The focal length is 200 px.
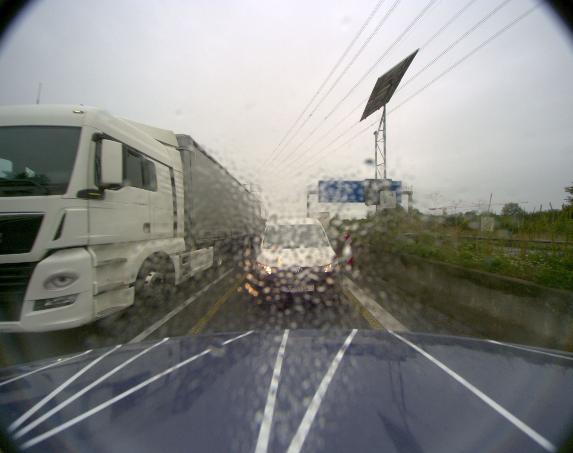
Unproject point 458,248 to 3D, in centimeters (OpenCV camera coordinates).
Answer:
(374, 42, 440)

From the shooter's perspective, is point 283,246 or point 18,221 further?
point 283,246

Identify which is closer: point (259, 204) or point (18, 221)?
point (18, 221)

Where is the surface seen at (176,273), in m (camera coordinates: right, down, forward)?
(-2.54, 1.02, 4.60)

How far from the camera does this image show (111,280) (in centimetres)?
313

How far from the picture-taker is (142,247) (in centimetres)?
361

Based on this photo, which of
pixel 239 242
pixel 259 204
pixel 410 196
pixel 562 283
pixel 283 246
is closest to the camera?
pixel 562 283

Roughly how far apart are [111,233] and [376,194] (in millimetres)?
8362

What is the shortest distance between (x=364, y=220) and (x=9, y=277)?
7836 cm

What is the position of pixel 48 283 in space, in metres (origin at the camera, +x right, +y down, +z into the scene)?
(-2.90, 0.66, 2.44)

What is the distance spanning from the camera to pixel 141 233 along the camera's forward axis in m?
3.60

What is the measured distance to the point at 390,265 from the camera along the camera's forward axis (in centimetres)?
530

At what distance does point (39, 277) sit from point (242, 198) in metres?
9.16

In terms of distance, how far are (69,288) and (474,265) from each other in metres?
6.46

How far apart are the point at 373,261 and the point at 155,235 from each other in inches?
233

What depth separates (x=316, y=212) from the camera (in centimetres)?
2380

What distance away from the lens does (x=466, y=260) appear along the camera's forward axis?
4069 millimetres

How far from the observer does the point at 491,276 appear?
2853mm

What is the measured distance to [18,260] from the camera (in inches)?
94.5

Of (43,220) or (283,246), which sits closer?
(43,220)

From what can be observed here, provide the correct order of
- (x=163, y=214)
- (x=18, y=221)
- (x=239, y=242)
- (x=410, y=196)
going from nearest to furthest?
(x=18, y=221) → (x=163, y=214) → (x=239, y=242) → (x=410, y=196)

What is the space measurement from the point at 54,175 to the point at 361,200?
39.5m

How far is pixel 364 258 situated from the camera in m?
7.12
